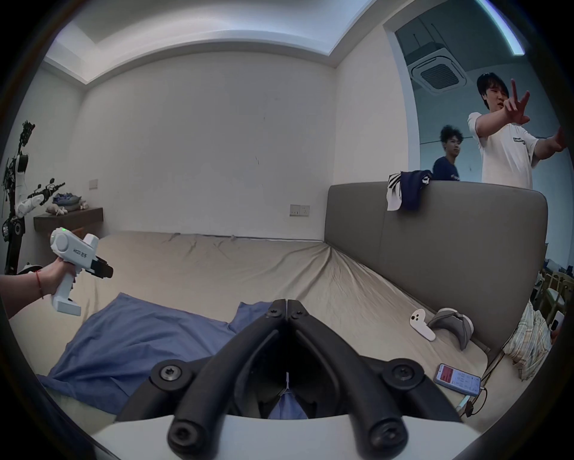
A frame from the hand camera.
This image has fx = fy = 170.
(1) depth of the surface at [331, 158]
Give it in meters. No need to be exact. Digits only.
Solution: 1.43
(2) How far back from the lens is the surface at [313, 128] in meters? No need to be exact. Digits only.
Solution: 1.34
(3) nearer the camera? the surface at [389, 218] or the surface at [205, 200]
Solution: surface at [389, 218]
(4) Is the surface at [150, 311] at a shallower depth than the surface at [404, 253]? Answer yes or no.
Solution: yes
